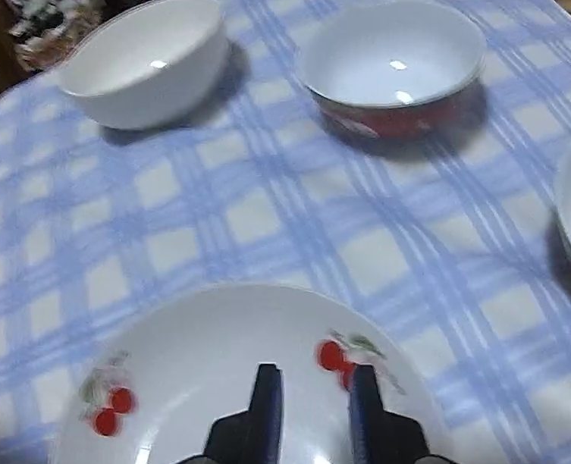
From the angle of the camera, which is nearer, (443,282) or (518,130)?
(443,282)

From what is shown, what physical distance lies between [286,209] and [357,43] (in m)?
0.128

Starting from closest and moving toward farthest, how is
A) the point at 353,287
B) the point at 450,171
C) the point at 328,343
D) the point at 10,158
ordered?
the point at 328,343 < the point at 353,287 < the point at 450,171 < the point at 10,158

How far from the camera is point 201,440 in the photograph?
0.207m

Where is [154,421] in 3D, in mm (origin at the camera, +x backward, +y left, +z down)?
(-217, 68, 95)

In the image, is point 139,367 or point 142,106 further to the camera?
point 142,106

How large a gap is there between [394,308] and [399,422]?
0.132 metres

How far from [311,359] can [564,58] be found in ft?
0.974

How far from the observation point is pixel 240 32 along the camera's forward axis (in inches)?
15.52

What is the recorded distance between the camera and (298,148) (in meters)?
0.291

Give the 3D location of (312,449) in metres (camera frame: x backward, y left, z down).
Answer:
(-0.195, -0.011, 0.097)

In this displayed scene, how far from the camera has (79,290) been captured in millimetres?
274

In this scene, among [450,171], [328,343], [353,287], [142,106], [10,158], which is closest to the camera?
[328,343]

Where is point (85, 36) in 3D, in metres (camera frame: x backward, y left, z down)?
(-1.167, 0.573, -0.561)

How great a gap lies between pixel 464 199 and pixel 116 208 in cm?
22.0

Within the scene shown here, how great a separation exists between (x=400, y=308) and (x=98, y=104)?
9.28 inches

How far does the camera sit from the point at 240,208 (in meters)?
0.275

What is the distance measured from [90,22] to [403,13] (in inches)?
46.89

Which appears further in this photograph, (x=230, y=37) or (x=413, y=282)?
(x=230, y=37)

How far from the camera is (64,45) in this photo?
1.129m

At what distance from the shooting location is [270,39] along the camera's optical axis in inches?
14.86

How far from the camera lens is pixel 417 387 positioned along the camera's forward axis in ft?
0.580

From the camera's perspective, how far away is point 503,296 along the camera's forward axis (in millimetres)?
204
